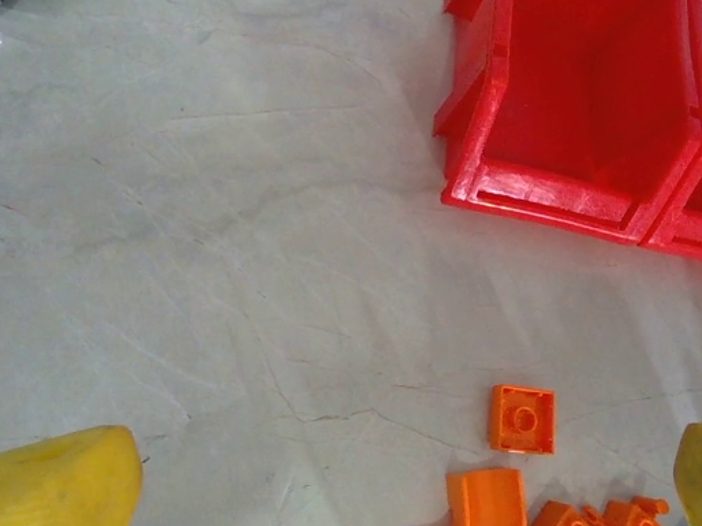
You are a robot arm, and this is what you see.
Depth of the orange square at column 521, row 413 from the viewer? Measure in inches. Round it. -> 11
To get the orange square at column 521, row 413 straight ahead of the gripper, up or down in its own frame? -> down
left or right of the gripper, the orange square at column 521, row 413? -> right
